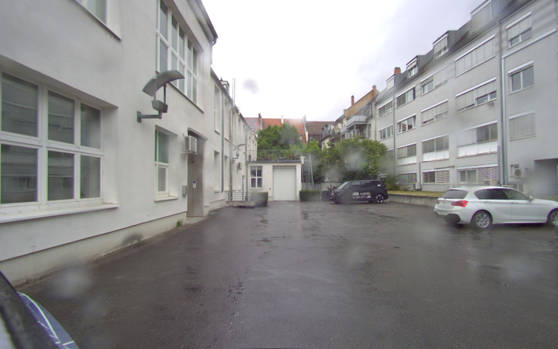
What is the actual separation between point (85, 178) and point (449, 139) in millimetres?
32969

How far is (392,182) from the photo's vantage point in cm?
3704

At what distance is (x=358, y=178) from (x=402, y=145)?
627 centimetres

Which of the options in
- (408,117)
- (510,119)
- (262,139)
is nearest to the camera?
(510,119)

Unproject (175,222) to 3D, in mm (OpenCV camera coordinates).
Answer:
(-3355, 1607, 9806)

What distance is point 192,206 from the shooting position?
13028mm

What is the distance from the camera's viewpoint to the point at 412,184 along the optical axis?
3184 cm

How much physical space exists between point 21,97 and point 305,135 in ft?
231

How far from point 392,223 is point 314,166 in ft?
96.7

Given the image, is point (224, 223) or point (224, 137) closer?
point (224, 223)

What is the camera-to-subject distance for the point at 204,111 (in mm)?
13279

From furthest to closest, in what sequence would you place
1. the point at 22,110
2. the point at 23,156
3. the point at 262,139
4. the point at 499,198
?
the point at 262,139 → the point at 499,198 → the point at 23,156 → the point at 22,110

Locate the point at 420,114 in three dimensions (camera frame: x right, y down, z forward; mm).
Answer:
(15312, -5975, 30381)

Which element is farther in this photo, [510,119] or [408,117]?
[408,117]

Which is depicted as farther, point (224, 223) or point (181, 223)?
point (224, 223)

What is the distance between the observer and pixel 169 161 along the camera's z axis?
9916 millimetres

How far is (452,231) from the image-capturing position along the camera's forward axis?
33.2ft

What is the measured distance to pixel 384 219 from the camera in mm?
13017

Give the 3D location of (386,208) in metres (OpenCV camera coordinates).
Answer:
(7.48, 2.25, 19.31)

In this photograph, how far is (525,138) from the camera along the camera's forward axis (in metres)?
18.5

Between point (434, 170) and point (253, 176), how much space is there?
17.8 m

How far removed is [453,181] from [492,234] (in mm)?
17916

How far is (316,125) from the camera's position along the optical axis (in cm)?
7873
